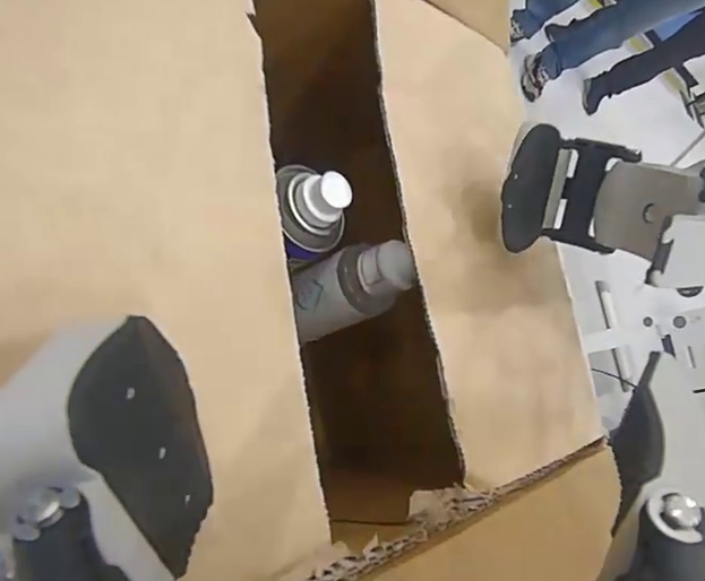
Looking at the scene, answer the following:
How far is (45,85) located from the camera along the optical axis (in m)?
0.127

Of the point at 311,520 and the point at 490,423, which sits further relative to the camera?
the point at 490,423

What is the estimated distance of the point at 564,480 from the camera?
0.771 ft

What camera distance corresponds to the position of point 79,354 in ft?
0.301

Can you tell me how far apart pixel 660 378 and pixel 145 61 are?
0.145 metres

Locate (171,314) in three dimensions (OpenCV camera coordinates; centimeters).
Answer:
(-4.5, 0.6, 13.6)

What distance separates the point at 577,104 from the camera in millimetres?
2746

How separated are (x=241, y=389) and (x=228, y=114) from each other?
0.260 feet

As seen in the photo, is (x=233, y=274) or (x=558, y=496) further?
(x=558, y=496)

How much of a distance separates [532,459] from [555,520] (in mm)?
27

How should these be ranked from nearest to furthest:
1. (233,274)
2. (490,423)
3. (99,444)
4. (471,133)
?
(99,444) < (233,274) < (490,423) < (471,133)

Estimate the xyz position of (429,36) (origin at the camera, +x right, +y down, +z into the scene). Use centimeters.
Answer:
(3.5, -11.7, 25.4)

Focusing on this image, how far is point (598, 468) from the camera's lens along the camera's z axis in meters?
0.260

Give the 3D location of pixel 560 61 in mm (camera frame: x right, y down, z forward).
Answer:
(969, -1070, 2538)

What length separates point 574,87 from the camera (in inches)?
109.10

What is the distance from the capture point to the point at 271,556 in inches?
5.33

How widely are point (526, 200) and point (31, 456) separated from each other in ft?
0.758

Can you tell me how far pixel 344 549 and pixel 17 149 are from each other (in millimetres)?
130

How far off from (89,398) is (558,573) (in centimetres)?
19.8

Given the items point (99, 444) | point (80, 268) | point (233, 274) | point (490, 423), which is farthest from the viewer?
point (490, 423)

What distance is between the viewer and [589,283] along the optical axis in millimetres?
2256

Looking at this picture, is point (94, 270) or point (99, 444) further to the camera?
point (94, 270)

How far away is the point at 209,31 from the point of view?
6.43 inches
